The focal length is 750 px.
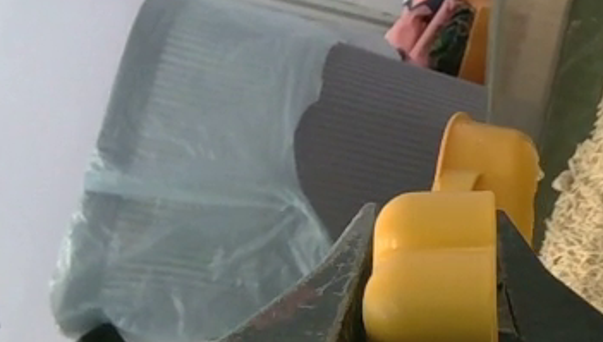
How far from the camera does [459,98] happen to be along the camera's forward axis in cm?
51.2

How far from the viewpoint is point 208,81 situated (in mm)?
470

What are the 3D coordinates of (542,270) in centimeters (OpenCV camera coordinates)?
(3.6, 1.5, 10.9)

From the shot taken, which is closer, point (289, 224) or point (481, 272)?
point (481, 272)

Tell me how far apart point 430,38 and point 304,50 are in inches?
12.41

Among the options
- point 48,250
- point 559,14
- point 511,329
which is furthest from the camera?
point 48,250

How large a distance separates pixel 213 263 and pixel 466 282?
36.4 centimetres

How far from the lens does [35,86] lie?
1035mm

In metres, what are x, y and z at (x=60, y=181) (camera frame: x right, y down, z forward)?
(-0.292, 0.010, 1.017)

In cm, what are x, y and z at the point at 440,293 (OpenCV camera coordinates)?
(1.9, 1.7, 10.1)

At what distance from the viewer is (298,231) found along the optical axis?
451mm

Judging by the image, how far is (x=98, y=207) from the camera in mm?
456

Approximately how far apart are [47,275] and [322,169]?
0.637 meters

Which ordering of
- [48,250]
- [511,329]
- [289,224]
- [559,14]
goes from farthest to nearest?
[48,250] → [289,224] → [559,14] → [511,329]

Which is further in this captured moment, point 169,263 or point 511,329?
point 169,263

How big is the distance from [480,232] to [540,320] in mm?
28

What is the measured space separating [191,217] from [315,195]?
0.071 meters

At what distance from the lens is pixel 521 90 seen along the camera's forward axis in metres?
0.372

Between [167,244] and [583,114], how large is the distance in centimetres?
24.7

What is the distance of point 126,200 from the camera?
454 millimetres

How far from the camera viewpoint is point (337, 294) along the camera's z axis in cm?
10.4

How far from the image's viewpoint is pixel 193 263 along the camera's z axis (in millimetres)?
457
